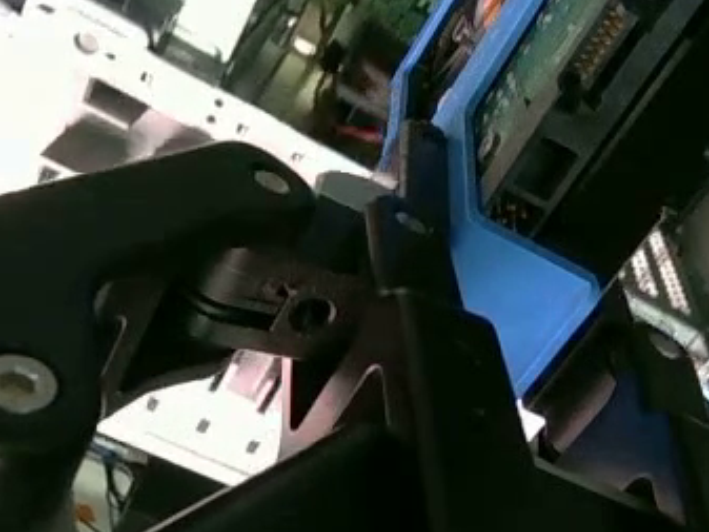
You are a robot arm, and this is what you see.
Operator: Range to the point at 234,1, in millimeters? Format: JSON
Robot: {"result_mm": 300}
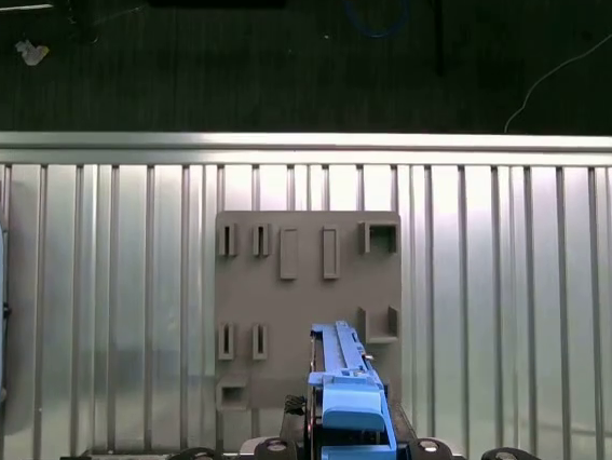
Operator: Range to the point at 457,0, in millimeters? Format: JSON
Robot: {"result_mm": 1352}
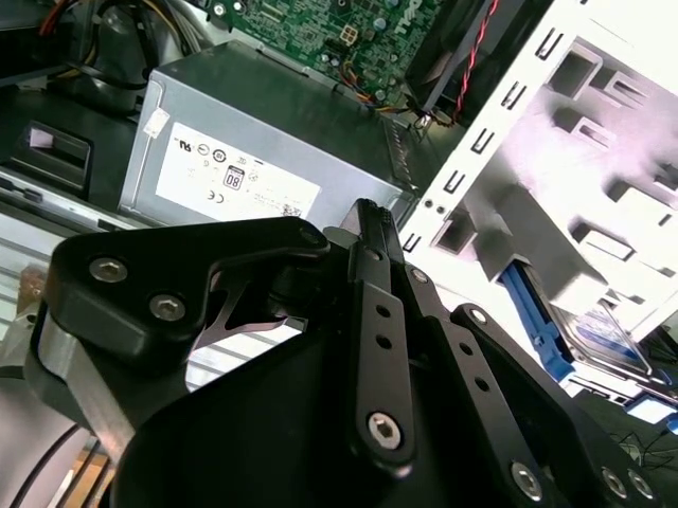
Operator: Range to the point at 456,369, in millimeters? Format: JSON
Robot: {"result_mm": 85}
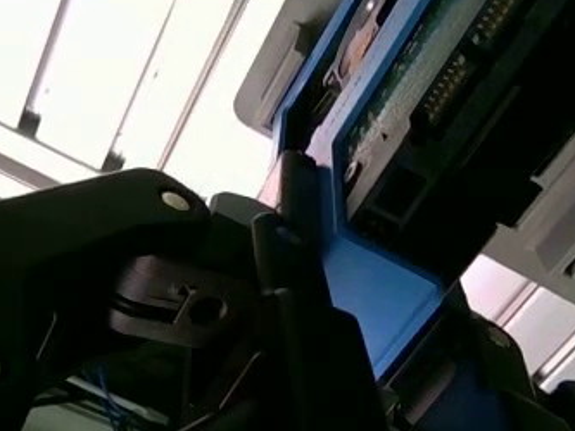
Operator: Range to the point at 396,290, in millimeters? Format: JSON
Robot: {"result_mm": 128}
